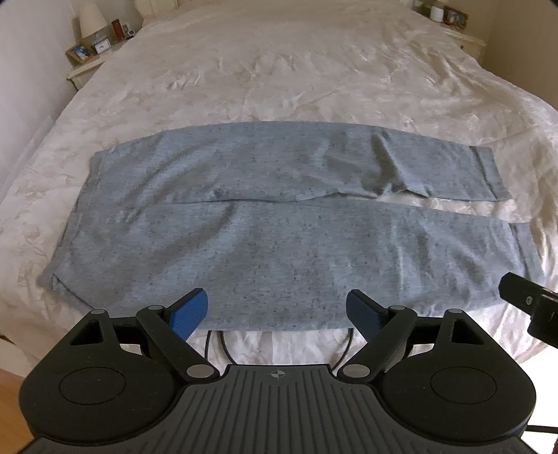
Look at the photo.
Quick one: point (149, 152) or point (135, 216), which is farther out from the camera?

Probably point (149, 152).

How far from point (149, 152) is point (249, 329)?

About 38.7 cm, straight-line.

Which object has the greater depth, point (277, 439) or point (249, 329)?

That would be point (249, 329).

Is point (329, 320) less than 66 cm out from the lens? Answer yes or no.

Yes.

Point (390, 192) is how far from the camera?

It's 37.4 cm away.

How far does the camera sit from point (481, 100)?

Roughly 47.4 cm.

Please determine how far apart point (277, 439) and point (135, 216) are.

Best guess: 41.0 cm.

